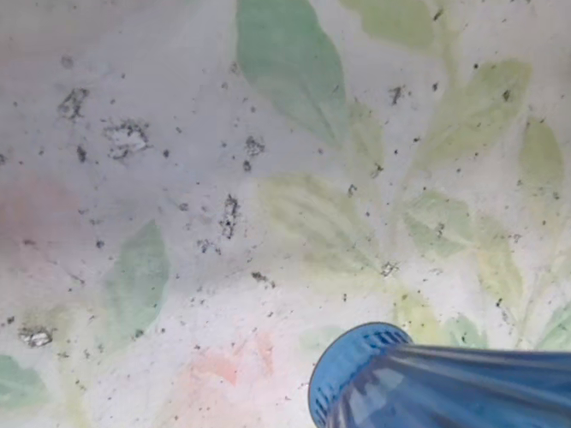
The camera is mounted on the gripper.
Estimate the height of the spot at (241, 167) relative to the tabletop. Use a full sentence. Measured up from the tabletop, the spot at (241, 167) is at 0.0 cm.
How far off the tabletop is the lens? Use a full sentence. The lens's height over the tabletop is 17.1 cm.
